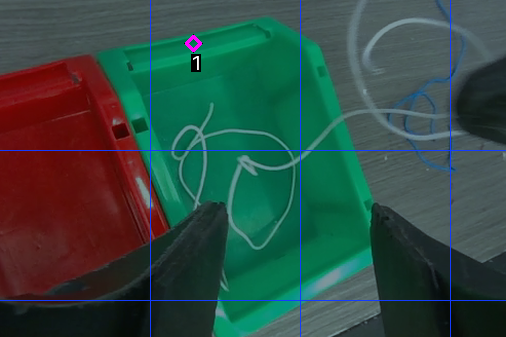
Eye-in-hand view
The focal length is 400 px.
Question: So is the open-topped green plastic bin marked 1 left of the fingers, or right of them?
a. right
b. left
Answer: b

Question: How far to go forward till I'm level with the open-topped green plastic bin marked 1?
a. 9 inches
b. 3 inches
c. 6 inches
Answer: c

